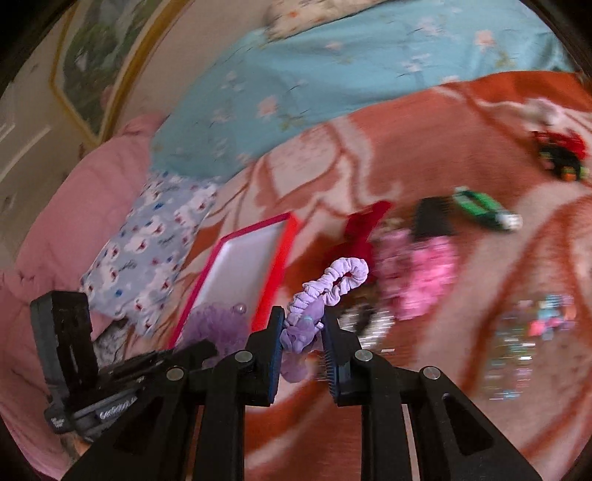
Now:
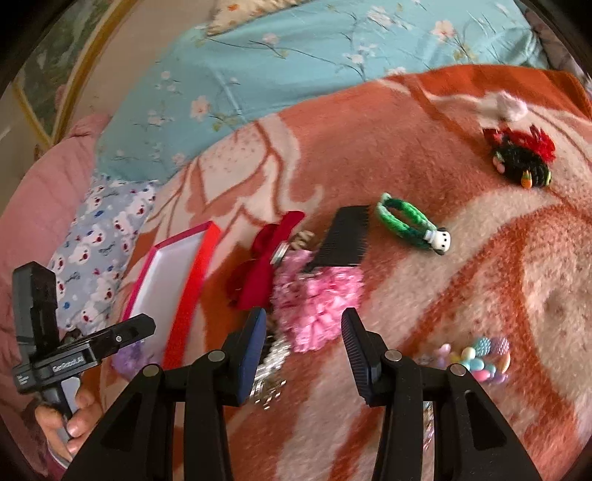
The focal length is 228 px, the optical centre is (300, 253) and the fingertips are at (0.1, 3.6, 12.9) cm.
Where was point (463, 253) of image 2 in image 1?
[526, 233]
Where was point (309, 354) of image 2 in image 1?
[414, 320]
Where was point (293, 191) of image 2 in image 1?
[371, 186]
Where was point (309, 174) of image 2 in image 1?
[385, 172]
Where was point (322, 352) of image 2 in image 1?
[427, 316]
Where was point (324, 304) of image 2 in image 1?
[429, 272]
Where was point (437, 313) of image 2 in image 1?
[513, 278]
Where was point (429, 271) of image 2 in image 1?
[503, 247]
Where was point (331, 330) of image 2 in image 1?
[434, 296]
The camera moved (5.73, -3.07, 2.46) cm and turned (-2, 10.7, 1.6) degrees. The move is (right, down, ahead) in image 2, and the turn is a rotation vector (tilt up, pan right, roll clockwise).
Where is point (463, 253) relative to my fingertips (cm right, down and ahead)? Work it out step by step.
In image 1: (526, 233)
Lens distortion: too large to triangulate
Estimated depth ~ 14.7 cm
Right of the camera ~ 12.8 cm
Down from the camera ~ 0.0 cm
From the fingertips = (right, down, depth) - fingertips = (12.8, 0.0, 14.7) - (0.1, 3.6, 12.9) = (12.7, -3.6, 1.8) cm
Would the fingertips close on that exact spot? no
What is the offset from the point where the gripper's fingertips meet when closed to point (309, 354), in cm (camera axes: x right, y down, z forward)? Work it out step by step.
In image 1: (414, 320)
Lens distortion: too large to triangulate
Estimated depth ~ 17.5 cm
Right of the camera ~ 0.8 cm
Down from the camera ~ 8.3 cm
From the fingertips = (right, down, depth) - fingertips = (0.8, 8.3, 17.5) - (0.1, 3.6, 12.9) = (0.7, 4.7, 4.6) cm
Would the fingertips close on that exact spot? no
